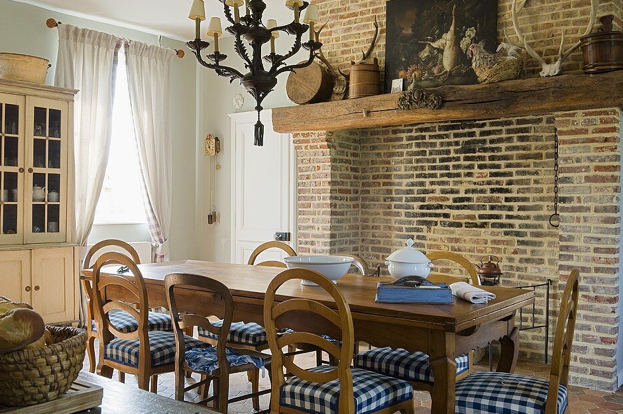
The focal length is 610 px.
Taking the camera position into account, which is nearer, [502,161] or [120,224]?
[502,161]

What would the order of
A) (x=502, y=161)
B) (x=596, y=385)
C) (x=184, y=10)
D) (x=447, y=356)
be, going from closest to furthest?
(x=447, y=356)
(x=596, y=385)
(x=502, y=161)
(x=184, y=10)

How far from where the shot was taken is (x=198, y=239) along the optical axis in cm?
731

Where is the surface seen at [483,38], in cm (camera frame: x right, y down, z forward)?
(132, -129, 470)

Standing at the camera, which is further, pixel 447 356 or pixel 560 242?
pixel 560 242

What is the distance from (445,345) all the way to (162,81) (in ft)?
17.4

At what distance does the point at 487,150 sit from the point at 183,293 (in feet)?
9.71

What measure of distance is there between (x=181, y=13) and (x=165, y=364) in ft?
13.6

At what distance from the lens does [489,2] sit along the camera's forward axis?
4.70 meters

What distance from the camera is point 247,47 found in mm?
6365

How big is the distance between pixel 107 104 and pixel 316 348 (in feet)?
13.5

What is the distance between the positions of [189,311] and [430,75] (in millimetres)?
2856

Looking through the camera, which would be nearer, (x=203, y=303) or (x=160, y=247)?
(x=203, y=303)

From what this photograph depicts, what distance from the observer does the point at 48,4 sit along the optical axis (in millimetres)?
5776

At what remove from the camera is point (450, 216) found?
5273mm

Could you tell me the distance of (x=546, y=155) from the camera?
4.74 m

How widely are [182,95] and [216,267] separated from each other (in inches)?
145

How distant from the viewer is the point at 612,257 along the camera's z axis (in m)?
4.08

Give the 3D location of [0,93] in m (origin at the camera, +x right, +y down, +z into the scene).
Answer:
(-2.65, -0.97, 5.13)

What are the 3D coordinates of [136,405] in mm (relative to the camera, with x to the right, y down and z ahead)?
(-314, 354, 1085)

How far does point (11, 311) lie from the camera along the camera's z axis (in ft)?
3.04

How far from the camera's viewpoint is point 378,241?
5.78 metres

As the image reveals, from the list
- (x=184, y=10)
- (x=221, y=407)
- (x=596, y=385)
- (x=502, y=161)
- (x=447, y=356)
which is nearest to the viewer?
(x=447, y=356)
